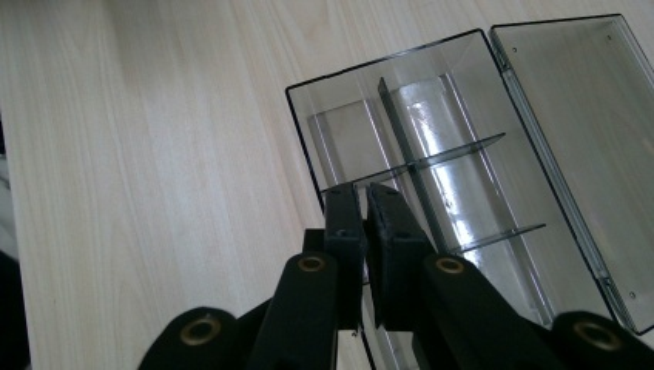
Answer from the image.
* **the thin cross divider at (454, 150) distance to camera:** 21 cm
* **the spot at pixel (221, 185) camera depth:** 24 cm
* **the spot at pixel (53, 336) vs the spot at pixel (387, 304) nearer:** the spot at pixel (387, 304)
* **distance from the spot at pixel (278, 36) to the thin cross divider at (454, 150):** 16 cm
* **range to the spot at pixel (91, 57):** 26 cm
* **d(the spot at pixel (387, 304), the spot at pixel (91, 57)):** 30 cm
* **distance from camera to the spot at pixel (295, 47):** 25 cm
